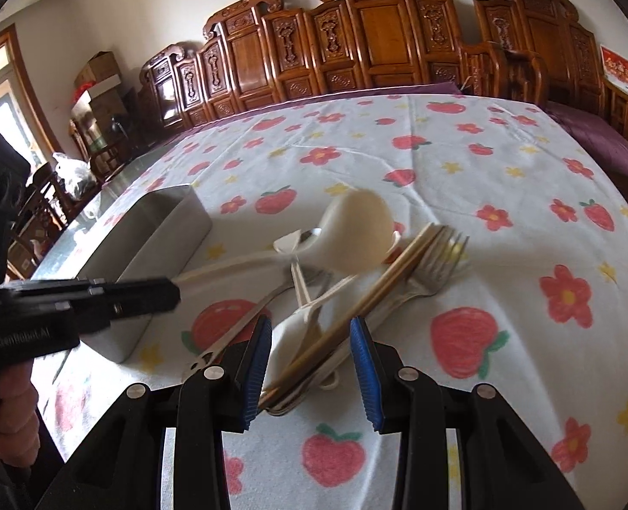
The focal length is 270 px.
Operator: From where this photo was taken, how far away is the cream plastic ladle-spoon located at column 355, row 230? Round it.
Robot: About 6 inches.
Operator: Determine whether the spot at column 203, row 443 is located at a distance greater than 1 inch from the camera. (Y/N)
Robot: Y.
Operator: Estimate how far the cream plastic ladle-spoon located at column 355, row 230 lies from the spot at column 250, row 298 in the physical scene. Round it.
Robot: About 4 inches.
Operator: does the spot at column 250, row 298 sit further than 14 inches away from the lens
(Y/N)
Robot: N.
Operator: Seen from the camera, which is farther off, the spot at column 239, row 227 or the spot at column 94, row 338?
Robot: The spot at column 239, row 227.
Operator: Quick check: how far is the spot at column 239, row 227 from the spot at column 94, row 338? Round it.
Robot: About 7 inches.
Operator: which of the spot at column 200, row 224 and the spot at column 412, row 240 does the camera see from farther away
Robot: The spot at column 200, row 224.
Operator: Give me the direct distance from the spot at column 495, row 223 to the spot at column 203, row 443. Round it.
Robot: About 10 inches.
